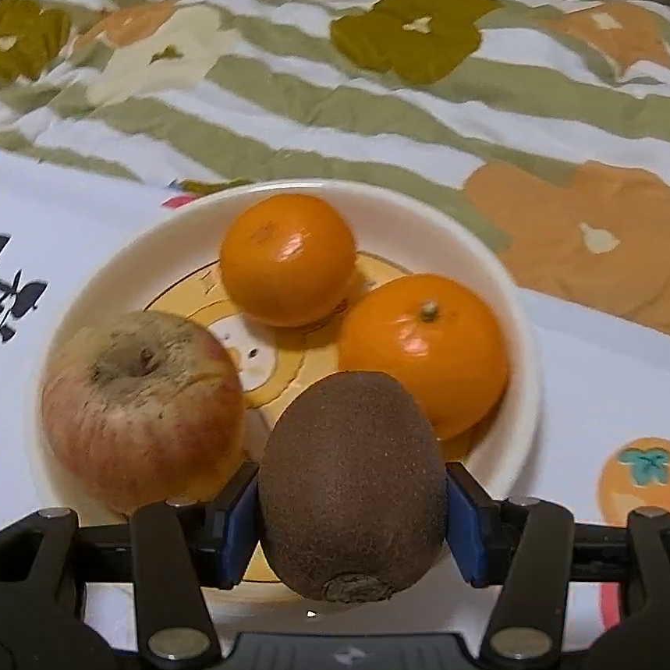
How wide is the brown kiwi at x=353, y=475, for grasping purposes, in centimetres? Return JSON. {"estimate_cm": 4.1}
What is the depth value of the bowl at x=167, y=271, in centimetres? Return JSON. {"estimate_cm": 27.0}
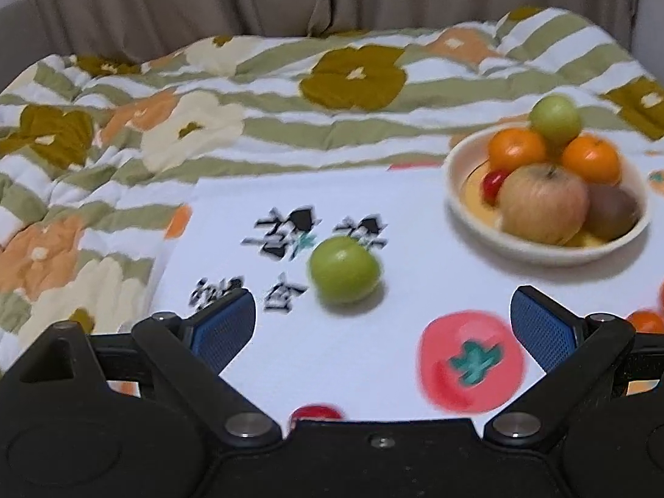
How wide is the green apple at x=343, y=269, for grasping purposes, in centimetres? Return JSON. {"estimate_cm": 4.8}
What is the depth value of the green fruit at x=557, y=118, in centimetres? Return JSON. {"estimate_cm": 42.2}
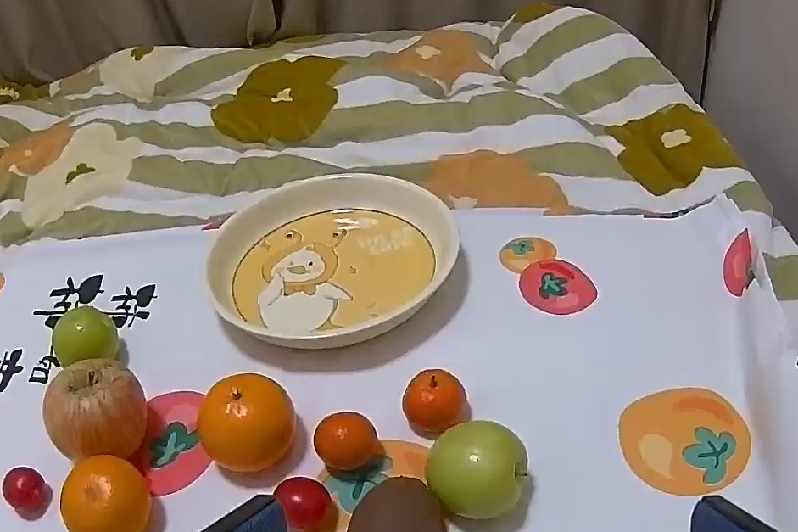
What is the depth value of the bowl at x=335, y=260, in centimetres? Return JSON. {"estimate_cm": 49.4}
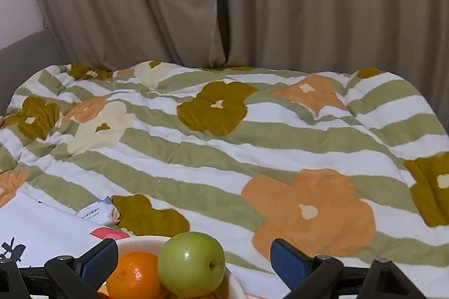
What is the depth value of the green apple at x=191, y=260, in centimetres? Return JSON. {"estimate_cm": 19.8}
